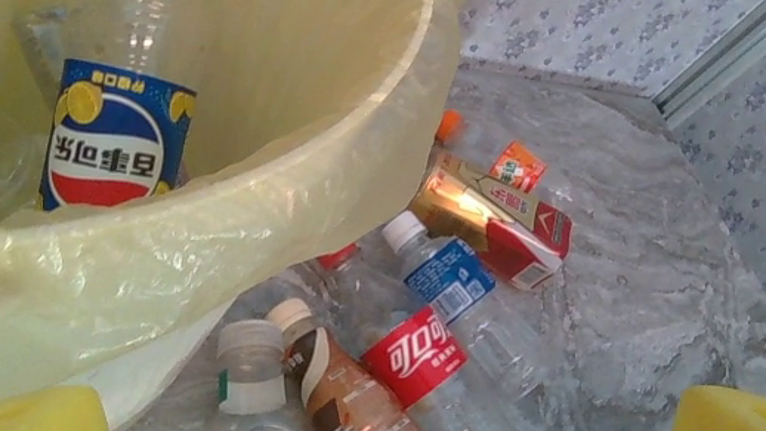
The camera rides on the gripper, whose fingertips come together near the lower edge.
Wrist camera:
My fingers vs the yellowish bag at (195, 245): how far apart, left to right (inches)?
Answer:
left 1.3
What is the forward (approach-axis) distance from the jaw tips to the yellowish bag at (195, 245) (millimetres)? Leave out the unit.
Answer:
17
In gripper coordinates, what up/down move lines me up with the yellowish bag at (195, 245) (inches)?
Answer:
up 0.9
